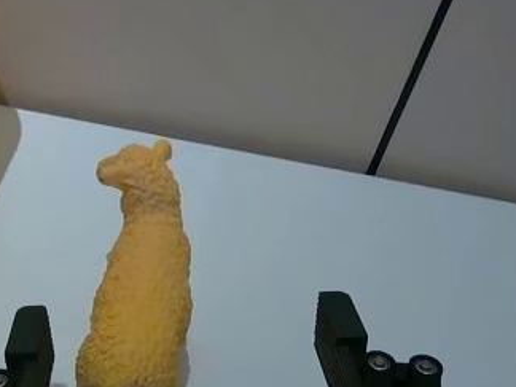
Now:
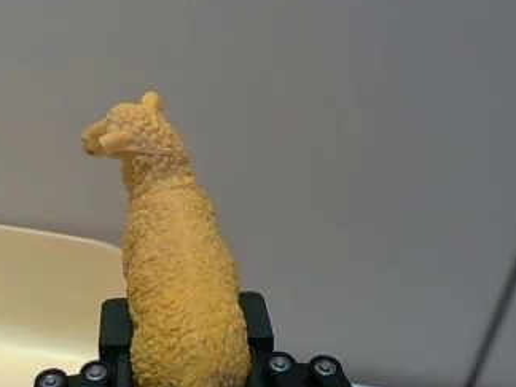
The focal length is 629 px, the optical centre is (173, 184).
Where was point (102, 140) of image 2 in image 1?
moved
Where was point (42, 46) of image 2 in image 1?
out of view
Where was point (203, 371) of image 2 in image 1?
moved
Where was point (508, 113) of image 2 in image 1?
out of view
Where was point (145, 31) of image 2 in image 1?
out of view
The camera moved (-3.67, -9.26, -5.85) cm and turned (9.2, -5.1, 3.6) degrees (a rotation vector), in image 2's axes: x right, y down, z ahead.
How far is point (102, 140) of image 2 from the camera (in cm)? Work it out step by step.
In image 1: it moved, so can't triangulate
Depth ≈ 18.2 cm
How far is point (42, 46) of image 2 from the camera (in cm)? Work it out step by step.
In image 1: out of view, so can't triangulate
Depth ≈ 31.3 cm
